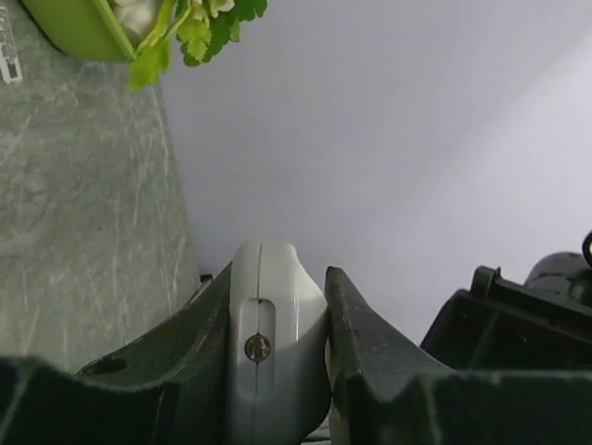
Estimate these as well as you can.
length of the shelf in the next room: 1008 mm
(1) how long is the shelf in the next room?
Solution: the shelf in the next room is 1008 mm long.
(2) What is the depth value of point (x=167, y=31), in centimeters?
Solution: approx. 45.9 cm
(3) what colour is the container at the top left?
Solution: the container at the top left is green.
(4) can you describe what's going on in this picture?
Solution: it's a close-up view from a gripper, with a rounded pale part and dark pieces along the bottom. behind it there's a grey, worn-looking surface with a container and some leafy stuff near the top. a plain pale area fills much of the right side.
